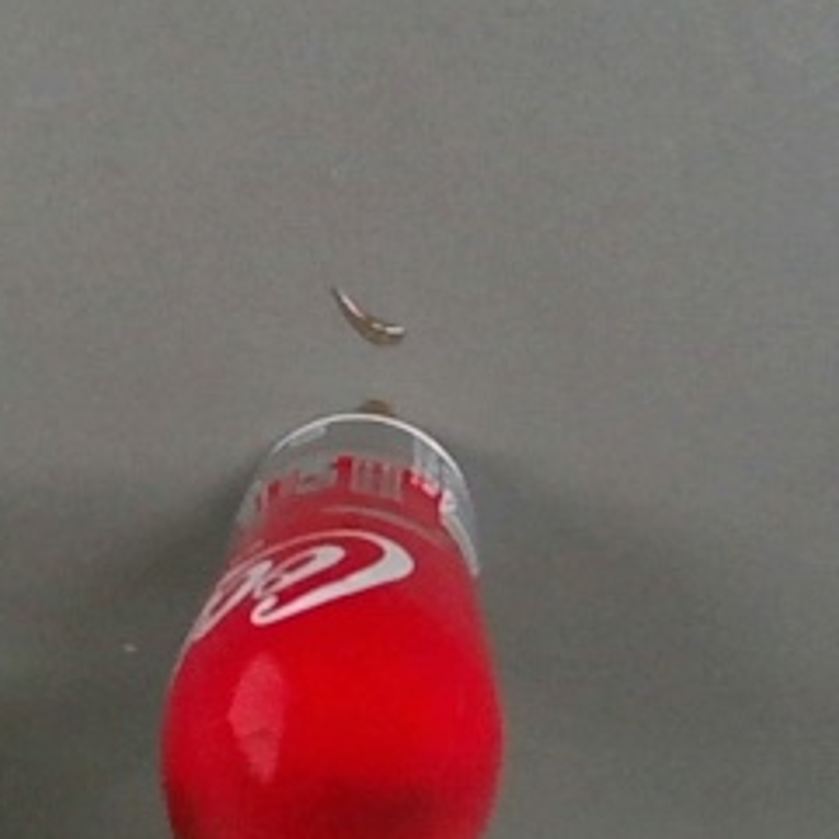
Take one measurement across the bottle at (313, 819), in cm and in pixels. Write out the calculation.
True span ≈ 4.3 cm
Opposite edges: (173, 817), (487, 823)
Span in the image = √((487 − 173)² + (823 − 817)²) = 314 px
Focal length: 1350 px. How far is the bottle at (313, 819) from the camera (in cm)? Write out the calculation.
Distance from the camera = focal length × true span ÷ span in the image = 1350 × 4.3 ÷ 314 = 18.5 cm
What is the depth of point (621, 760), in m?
0.323
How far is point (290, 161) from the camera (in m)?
0.288
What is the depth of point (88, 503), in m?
0.308
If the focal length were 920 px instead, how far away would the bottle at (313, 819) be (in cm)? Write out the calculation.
Distance from the camera = focal length × true span ÷ span in the image = 920 × 4.3 ÷ 314 = 12.6 cm
